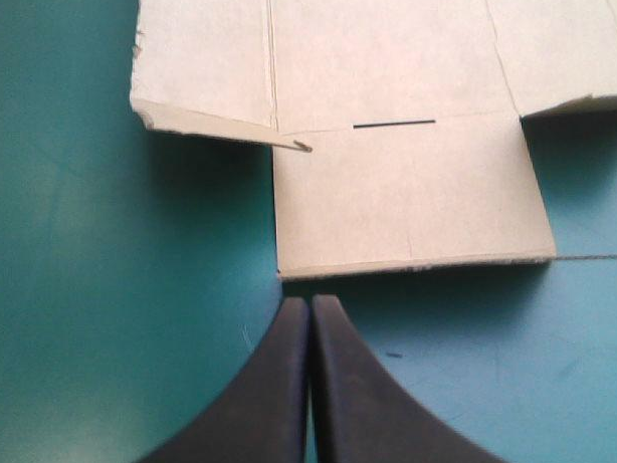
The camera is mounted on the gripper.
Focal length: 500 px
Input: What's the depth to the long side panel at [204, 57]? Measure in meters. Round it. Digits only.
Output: 0.36
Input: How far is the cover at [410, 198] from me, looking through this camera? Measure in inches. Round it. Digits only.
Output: 13
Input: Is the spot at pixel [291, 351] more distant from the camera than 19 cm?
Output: no
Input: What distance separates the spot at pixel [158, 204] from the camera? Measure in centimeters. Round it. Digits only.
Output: 34
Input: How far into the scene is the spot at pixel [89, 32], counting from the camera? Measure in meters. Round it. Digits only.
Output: 0.38
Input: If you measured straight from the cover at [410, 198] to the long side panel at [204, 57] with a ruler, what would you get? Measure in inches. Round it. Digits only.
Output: 7
